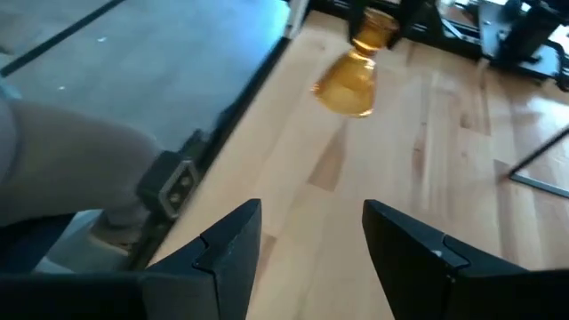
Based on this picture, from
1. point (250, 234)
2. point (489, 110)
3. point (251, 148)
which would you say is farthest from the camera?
point (489, 110)

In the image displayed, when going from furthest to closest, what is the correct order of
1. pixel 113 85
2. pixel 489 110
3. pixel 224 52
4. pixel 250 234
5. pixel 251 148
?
pixel 224 52
pixel 113 85
pixel 489 110
pixel 251 148
pixel 250 234

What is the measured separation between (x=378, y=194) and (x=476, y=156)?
0.518 ft

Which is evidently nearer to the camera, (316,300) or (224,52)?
(316,300)

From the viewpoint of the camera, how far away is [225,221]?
0.275 feet

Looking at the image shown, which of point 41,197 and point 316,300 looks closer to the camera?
point 316,300

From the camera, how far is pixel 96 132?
55.7 cm

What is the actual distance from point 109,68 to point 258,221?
1.821 m

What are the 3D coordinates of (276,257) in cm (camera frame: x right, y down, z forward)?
(-1.3, 8.9, 26.6)

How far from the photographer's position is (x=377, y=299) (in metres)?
0.256

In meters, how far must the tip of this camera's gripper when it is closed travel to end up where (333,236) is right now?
0.187

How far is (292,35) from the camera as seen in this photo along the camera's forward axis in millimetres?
467

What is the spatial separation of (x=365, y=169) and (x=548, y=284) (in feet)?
0.988

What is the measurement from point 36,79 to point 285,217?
69.71 inches

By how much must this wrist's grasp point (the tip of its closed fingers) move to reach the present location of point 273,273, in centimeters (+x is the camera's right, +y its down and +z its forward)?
(-2.6, 8.2, 14.8)

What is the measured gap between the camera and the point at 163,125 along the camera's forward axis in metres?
1.372

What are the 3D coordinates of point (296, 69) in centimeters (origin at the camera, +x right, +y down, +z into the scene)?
(0.9, -13.3, 42.4)

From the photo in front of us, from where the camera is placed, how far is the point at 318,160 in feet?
1.099

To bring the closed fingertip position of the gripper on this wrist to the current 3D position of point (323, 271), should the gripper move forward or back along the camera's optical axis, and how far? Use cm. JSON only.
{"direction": "forward", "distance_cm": 15.5}

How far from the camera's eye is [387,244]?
0.085m

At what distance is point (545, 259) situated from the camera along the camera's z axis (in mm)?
298

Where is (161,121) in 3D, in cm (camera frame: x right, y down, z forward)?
(-62.0, -19.0, 138.5)

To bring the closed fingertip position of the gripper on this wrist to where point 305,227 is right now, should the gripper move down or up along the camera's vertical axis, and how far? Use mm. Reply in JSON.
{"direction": "down", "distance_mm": 47}

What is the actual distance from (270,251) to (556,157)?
1.324ft

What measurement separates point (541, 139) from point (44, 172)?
0.796 m

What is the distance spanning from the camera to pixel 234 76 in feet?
5.348
